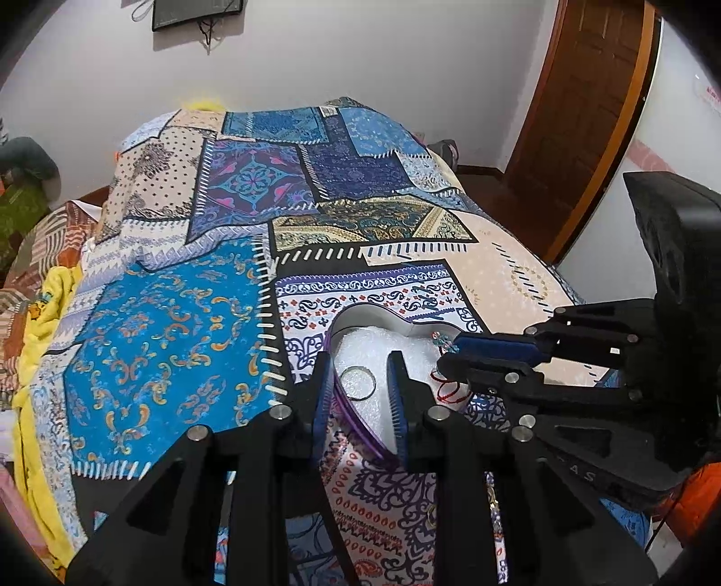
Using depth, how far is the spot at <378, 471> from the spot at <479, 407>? 8.3 centimeters.
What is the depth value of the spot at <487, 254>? 31.1 centimeters.
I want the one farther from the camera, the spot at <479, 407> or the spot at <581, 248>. The spot at <581, 248>.
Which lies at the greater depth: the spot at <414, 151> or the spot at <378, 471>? The spot at <414, 151>.
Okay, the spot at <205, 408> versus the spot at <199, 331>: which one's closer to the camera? The spot at <205, 408>.
